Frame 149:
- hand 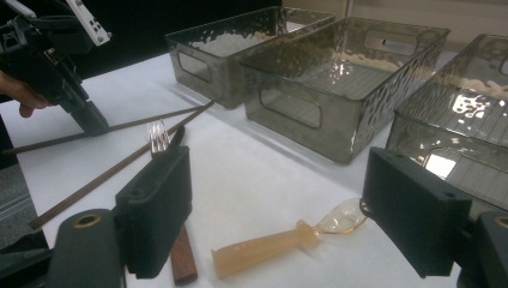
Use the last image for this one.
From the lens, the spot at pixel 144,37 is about 89 centimeters away.
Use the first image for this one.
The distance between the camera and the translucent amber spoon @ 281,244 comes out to 19 centimeters.
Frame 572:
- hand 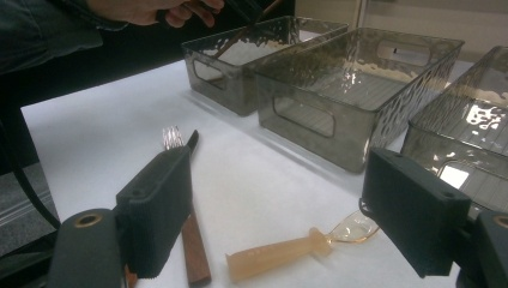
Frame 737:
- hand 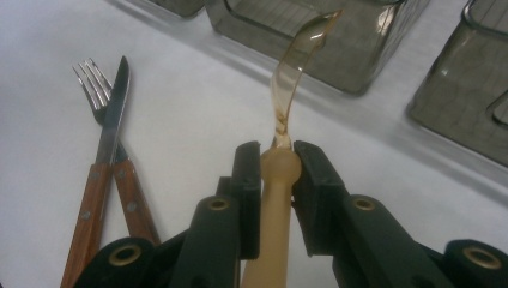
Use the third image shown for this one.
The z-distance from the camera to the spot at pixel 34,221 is 18 centimeters.
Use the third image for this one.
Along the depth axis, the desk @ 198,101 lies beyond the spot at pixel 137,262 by 16 centimeters.
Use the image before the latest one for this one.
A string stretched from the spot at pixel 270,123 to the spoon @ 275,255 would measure 18 centimeters.
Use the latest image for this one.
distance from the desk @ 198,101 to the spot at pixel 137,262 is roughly 17 centimeters
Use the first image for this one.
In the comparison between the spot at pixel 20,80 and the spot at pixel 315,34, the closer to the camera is the spot at pixel 20,80.
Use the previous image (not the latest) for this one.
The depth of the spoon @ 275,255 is 19 centimeters.
